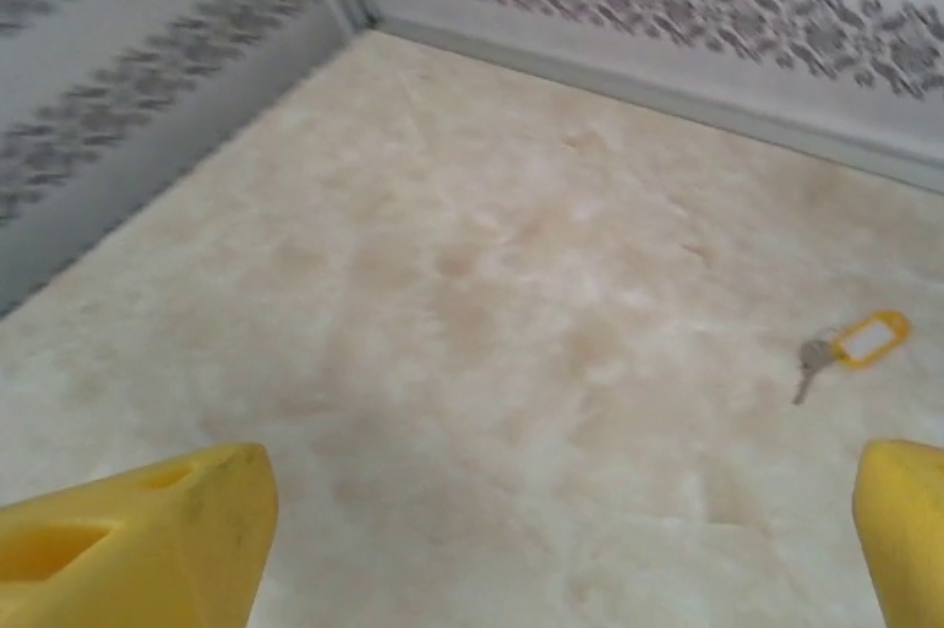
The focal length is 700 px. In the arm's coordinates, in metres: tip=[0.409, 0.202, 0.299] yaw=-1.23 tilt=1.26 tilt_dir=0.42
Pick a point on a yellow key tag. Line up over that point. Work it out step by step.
Yellow key tag: at (869, 339)
Going straight down, the gripper lands: below the image
Error right in the image ~ 0.115 m
Error up in the image ~ 0.192 m
Image right, in the arm's axes = (cos(yaw), sin(yaw)) = (cos(-1.23), sin(-1.23)) = (0.334, -0.942)
Image up, in the arm's axes = (-sin(yaw), cos(yaw)) = (0.942, 0.334)
Move = error right * image right + error up * image up = 0.115 * (0.334, -0.942) + 0.192 * (0.942, 0.334) = (0.219, -0.044) m
Goal = tip + move = (0.409, 0.202) + (0.219, -0.044) = (0.628, 0.158) m
Length of the move = sqrt(0.219**2 + (-0.044)**2) = 0.223 m
Already lined up (within 0.02 m)? 0.223 >= 0.02, so no
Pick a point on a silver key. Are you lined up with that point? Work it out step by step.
Silver key: at (817, 355)
Going straight down, the gripper lands: below the image
Error right in the image ~ 0.085 m
Error up in the image ~ 0.188 m
Image right, in the arm's axes = (cos(yaw), sin(yaw)) = (cos(-1.23), sin(-1.23)) = (0.334, -0.942)
Image up, in the arm's axes = (-sin(yaw), cos(yaw)) = (0.942, 0.334)
Move = error right * image right + error up * image up = 0.085 * (0.334, -0.942) + 0.188 * (0.942, 0.334) = (0.205, -0.017) m
Goal = tip + move = (0.409, 0.202) + (0.205, -0.017) = (0.614, 0.185) m
Length of the move = sqrt(0.205**2 + (-0.017)**2) = 0.206 m
Lined up (within 0.02 m)? 0.206 >= 0.02, so no
